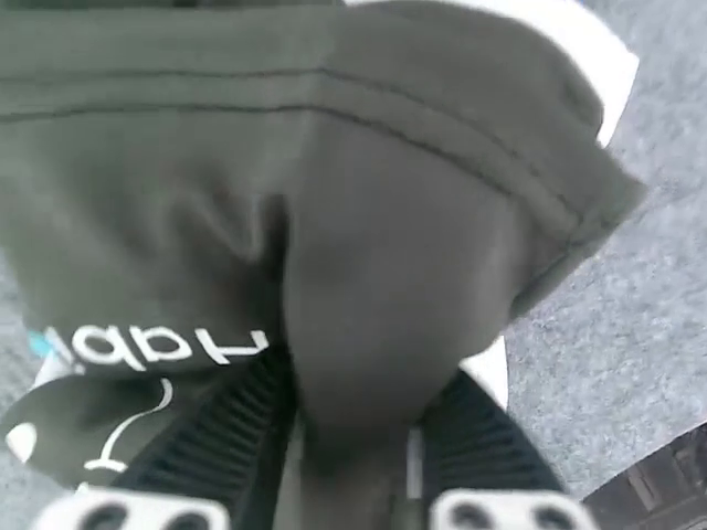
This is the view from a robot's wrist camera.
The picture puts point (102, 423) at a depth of thirteen centimetres.
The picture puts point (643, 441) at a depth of twenty-four centimetres.
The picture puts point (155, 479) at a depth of eight centimetres.
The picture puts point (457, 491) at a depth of eight centimetres.
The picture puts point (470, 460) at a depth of nine centimetres.
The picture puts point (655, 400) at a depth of twenty-four centimetres.
